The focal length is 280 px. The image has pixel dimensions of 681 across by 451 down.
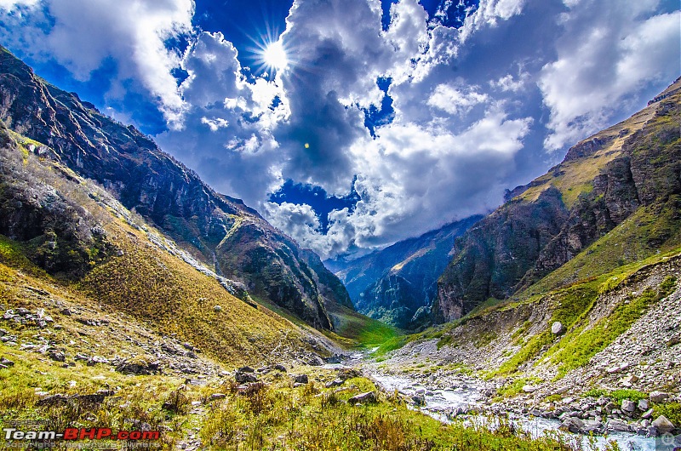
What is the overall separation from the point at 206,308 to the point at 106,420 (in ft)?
151

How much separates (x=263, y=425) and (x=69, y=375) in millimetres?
15092

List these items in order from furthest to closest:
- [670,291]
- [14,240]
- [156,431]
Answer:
[14,240] → [670,291] → [156,431]

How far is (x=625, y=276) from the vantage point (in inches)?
1150

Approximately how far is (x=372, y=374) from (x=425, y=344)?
27.5 m

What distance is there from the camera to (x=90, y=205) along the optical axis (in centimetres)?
7319

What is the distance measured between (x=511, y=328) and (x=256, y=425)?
145 feet

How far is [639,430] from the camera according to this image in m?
12.5

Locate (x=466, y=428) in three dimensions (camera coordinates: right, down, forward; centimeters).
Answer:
(629, 1011, 1399)

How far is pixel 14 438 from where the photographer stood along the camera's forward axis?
912 cm

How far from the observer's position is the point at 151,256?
59.2 m

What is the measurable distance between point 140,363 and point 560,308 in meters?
48.0

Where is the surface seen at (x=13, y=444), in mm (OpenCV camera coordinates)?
(-10045, 6727, 8625)

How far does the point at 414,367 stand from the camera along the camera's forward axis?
50.8 m

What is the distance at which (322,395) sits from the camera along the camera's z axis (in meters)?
20.1

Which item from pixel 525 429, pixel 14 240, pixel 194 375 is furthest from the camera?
pixel 14 240

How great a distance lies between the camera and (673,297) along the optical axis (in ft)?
71.1

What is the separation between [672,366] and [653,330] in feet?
16.7

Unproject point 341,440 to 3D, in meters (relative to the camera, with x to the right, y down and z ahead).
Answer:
(0.05, 9.01, 11.78)

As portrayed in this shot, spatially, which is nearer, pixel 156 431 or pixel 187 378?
pixel 156 431

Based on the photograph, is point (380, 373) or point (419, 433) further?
point (380, 373)

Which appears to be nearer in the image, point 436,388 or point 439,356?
point 436,388

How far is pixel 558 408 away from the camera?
16.5m
